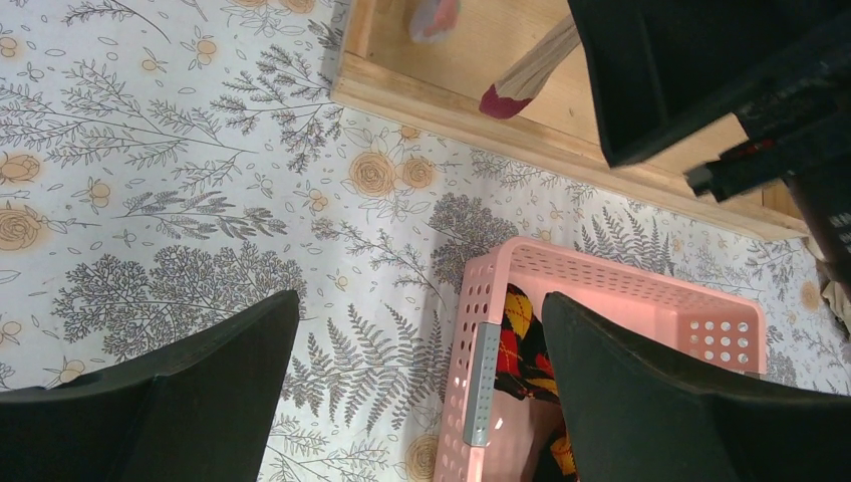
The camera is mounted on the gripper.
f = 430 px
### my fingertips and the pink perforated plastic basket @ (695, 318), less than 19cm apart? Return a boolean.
False

